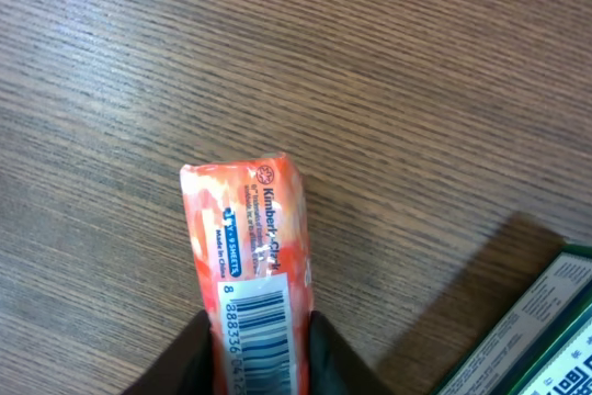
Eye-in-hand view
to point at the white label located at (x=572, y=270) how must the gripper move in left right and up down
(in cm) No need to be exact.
Move 10 cm right and 0 cm up.

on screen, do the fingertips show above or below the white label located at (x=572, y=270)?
In the picture, the fingertips are below the white label located at (x=572, y=270).

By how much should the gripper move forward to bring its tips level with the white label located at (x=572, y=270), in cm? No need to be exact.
It's 2 cm.

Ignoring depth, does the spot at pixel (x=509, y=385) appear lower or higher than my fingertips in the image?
In the image, the spot at pixel (x=509, y=385) appears lower than the fingertips.

